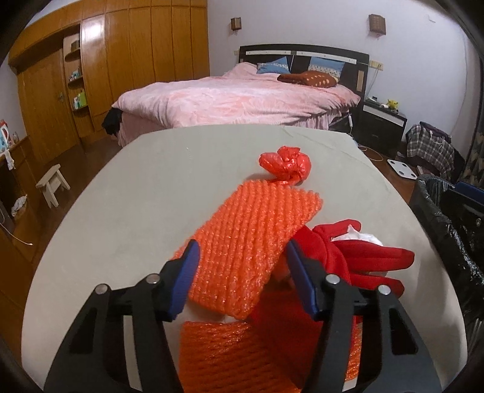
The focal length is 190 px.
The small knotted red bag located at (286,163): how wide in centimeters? 5.5
